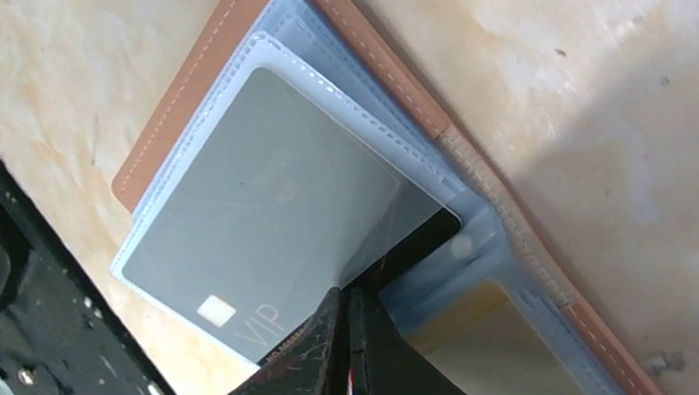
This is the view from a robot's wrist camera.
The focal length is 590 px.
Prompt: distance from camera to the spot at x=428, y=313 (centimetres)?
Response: Close to 13.4 centimetres.

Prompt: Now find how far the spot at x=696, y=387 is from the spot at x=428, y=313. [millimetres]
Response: They're about 56 millimetres apart.

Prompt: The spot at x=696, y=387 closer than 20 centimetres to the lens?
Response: Yes

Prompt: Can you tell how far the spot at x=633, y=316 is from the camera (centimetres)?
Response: It's about 11.5 centimetres away.

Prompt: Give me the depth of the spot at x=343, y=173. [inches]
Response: It's 5.2 inches away.

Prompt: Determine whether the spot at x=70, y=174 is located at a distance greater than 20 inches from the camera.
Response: No

